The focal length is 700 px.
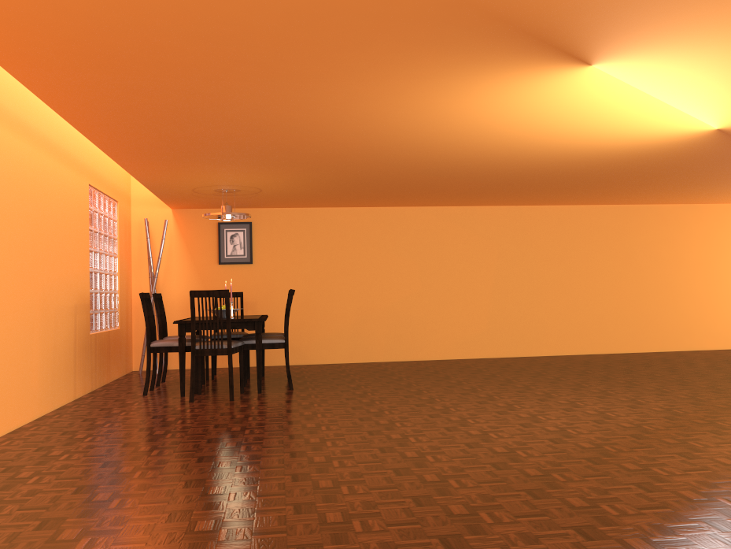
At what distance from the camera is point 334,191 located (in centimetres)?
650

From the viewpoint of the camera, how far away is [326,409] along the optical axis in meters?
4.55

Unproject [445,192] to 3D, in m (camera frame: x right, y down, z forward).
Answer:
(0.78, -0.80, 6.78)

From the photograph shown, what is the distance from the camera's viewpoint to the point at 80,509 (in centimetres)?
247

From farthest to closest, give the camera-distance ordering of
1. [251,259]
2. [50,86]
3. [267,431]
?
[251,259]
[267,431]
[50,86]

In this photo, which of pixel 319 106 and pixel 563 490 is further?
pixel 319 106

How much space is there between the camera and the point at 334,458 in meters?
3.15

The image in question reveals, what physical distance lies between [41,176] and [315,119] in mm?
2019

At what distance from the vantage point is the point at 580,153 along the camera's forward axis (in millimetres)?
5012

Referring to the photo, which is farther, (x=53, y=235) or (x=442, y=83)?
(x=53, y=235)

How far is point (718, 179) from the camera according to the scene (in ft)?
20.9

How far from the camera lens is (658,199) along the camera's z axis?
774cm

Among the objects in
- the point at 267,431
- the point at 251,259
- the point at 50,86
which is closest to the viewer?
the point at 50,86

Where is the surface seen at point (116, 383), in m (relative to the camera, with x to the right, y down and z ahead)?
(-2.22, 0.98, 6.24)

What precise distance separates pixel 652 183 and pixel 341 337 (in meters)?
3.52

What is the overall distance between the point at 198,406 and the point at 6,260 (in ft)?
5.17

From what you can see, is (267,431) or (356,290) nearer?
(267,431)

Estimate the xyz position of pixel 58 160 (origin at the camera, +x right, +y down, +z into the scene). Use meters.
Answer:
(-2.20, -0.82, 4.98)

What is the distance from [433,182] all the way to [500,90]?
2.75 meters

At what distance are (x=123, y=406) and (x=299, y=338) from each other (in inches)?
115

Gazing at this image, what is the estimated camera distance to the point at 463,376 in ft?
20.1

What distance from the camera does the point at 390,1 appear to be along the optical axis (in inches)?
92.3

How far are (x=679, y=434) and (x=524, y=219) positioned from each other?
4691 millimetres
